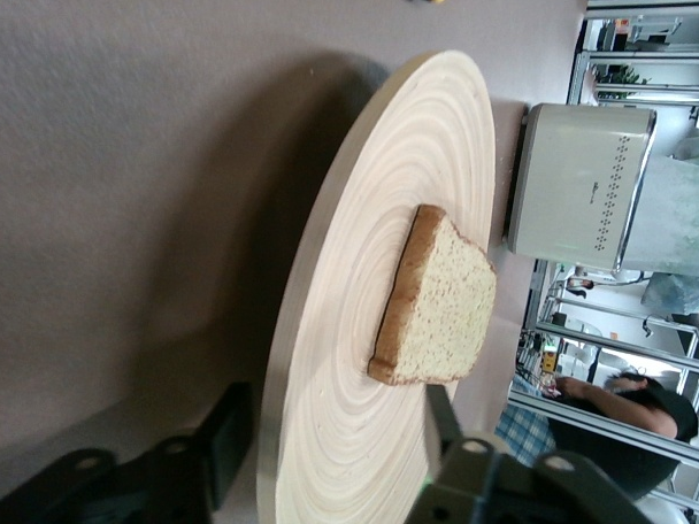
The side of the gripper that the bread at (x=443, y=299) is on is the right.
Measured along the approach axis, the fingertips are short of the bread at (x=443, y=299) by 0.15 m.
